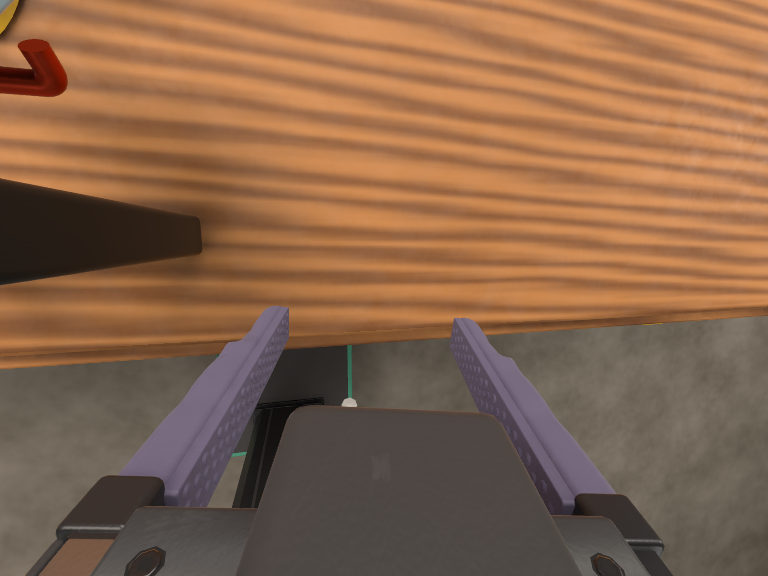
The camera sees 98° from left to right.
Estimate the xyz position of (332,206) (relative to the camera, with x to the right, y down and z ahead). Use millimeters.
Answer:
(-72, -114, 467)

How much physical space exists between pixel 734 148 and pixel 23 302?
3.693 ft

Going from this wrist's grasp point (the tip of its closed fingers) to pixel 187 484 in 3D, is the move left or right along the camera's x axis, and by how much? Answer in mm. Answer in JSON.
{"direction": "left", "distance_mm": 36}

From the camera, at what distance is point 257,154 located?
43.6cm

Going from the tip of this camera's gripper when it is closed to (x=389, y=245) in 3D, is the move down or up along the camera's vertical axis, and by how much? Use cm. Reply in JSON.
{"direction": "up", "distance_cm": 8.2}

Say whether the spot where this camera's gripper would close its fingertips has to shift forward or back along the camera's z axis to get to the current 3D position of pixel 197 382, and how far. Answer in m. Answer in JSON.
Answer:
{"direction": "back", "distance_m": 0.067}

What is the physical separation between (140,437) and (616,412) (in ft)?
6.84

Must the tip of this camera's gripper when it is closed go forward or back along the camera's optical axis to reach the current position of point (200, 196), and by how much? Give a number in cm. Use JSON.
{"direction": "forward", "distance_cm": 26.1}

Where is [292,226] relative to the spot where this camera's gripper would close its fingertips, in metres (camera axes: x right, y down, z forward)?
(-0.120, -0.104, 0.291)

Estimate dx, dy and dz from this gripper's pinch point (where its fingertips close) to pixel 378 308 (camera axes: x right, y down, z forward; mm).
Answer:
(-2, 11, 335)

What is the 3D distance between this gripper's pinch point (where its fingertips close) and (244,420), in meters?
0.07

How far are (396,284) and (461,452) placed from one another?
463mm

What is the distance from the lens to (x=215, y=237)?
439mm

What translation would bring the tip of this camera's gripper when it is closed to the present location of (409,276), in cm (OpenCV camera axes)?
(4.5, -3.7, 33.9)

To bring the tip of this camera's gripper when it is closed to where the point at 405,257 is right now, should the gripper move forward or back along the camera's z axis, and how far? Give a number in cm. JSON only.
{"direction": "forward", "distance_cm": 33.3}

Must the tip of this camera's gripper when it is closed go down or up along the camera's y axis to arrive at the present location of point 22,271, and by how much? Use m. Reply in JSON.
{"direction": "up", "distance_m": 0.028}

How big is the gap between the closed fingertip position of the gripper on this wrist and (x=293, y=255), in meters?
0.33

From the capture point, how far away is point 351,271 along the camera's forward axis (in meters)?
0.49

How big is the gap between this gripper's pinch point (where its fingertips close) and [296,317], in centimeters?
33.3

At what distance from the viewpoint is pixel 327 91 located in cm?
44.4
